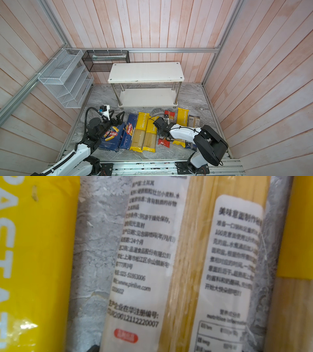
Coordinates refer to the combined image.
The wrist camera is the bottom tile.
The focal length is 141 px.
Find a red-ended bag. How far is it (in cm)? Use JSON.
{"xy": [199, 246], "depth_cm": 7.7}
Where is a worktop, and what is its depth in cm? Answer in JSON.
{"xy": [93, 235], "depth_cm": 10.0}
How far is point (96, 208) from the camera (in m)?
0.101
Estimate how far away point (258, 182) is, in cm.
7.8
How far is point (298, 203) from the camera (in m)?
0.094
